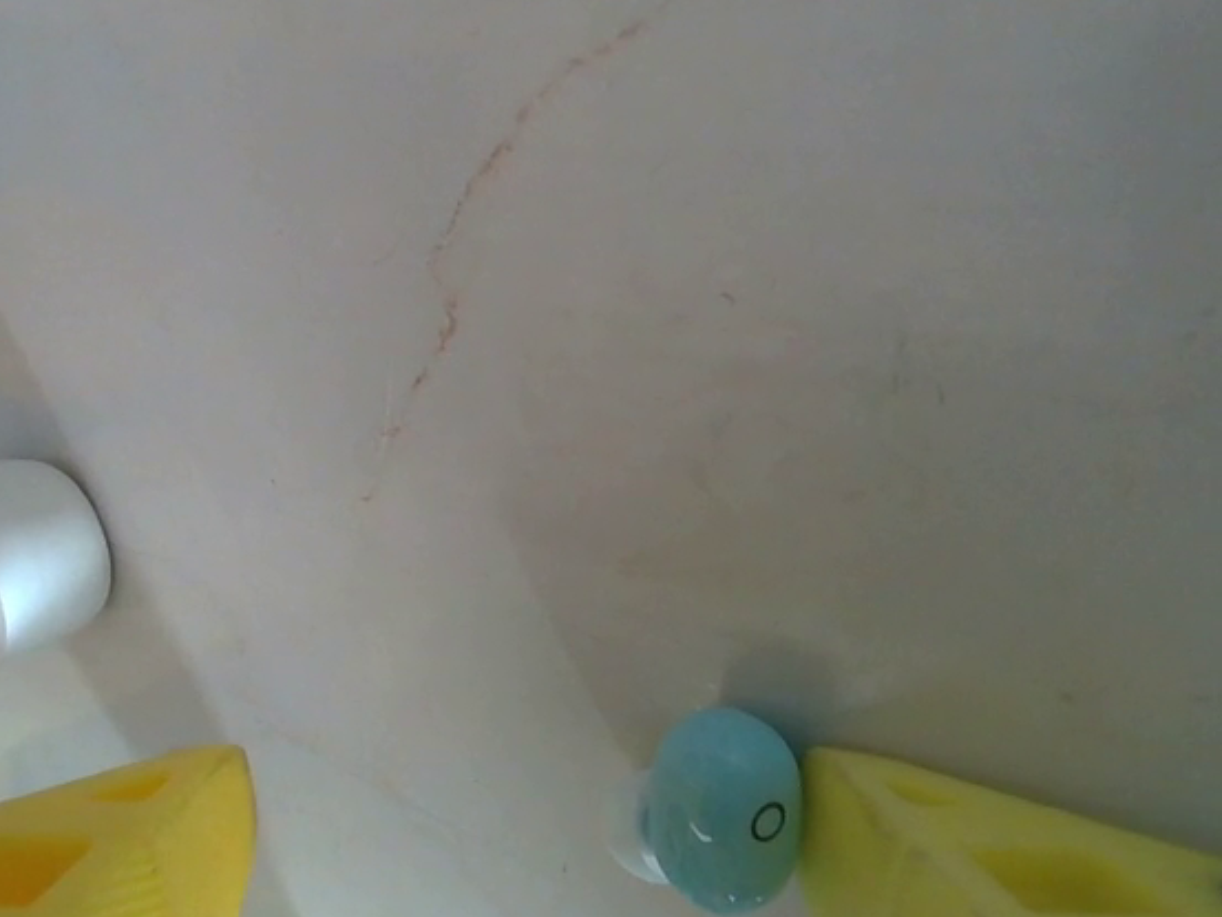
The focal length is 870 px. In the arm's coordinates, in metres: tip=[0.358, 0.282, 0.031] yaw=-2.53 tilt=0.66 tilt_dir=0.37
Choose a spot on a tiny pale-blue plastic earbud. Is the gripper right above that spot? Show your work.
Tiny pale-blue plastic earbud: at (721, 820)
Where the gripper would land: (614, 717)
Offset right in the image ≈ 0.020 m
Offset up in the image ≈ 0.003 m
Image right, in the arm's axes = (cos(yaw), sin(yaw)) = (cos(-2.53), sin(-2.53)) = (-0.819, -0.574)
Image up, in the arm's axes = (-sin(yaw), cos(yaw)) = (0.574, -0.819)
Move = offset right · image right + offset up · image up = 0.020 · (-0.819, -0.574) + 0.003 · (0.574, -0.819) = (-0.015, -0.014) m
Target = tip + move = (0.358, 0.282) + (-0.015, -0.014) = (0.343, 0.268) m
Length of the move = √((-0.015)² + (-0.014)²) = 0.021 m
Lined up (within 0.02 m)? 0.021 ≥ 0.02, so no
